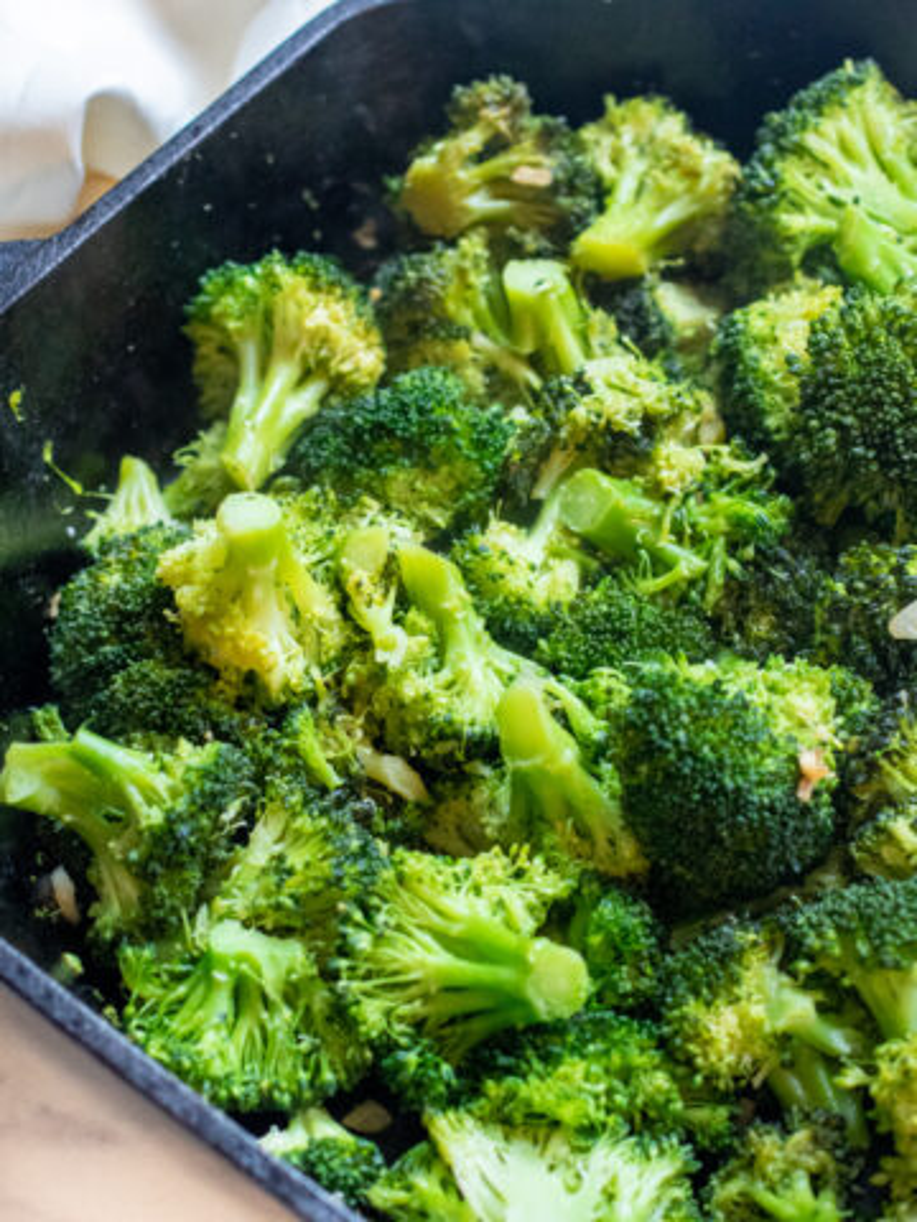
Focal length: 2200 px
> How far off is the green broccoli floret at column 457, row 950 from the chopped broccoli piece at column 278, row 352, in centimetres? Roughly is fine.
16 cm.
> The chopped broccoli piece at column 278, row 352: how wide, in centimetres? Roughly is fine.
4 cm.
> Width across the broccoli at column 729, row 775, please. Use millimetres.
46 mm.
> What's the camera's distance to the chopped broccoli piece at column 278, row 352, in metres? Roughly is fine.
0.49 m.
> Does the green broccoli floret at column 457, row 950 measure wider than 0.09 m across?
No.
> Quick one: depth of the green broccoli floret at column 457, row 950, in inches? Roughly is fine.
15 in.
